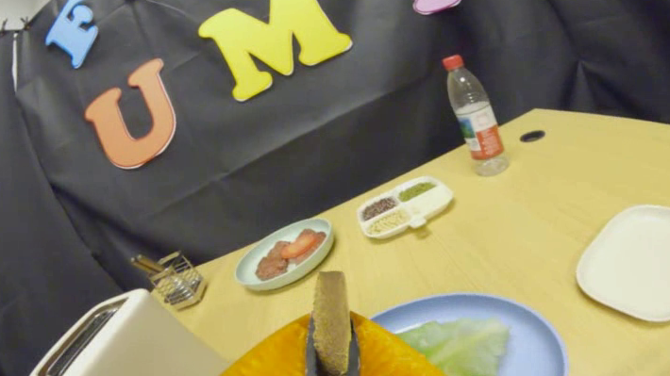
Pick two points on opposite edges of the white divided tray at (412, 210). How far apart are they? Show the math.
Physical size ≈ 17.1 cm
Edges: (360, 228), (449, 187)
Size in the image = sqrt((449 - 360)^2 + (228 - 187)^2) = 98 px
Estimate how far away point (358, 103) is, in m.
0.78
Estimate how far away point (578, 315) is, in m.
0.16
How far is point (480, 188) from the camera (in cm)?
47.2
